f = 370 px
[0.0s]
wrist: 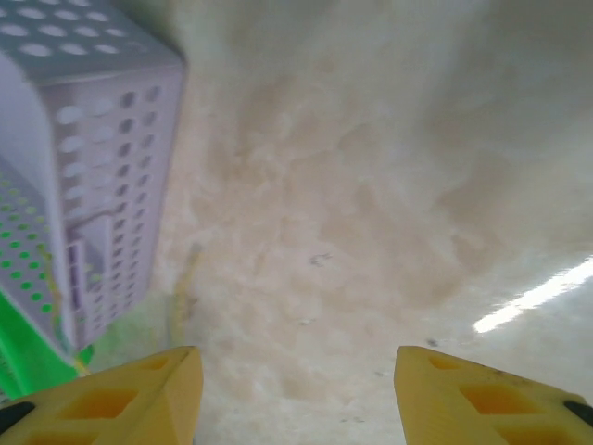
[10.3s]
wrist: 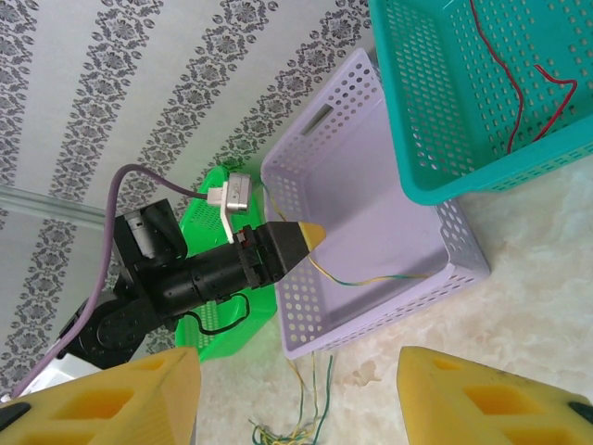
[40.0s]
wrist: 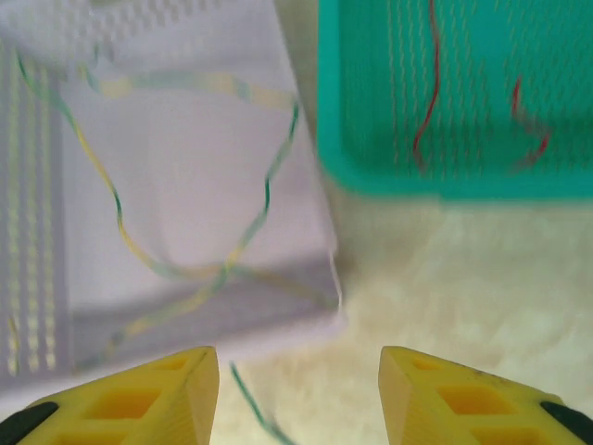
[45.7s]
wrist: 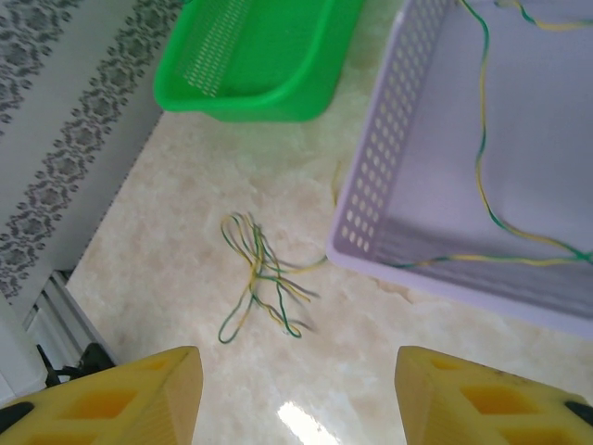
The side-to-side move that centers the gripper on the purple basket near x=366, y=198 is 6.3 centimeters to the right.
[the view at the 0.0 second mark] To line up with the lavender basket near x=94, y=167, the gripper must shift left.
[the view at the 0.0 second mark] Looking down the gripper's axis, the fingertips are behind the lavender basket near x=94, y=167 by 10.2 centimeters.
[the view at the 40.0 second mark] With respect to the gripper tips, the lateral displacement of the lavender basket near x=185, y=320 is 9.0 centimeters to the left.
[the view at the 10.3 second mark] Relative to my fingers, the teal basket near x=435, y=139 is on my right.
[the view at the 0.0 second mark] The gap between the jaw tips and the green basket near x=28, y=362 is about 43.6 centimeters.
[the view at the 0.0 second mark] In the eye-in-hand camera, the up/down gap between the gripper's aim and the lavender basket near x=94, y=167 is 2.2 centimeters up.
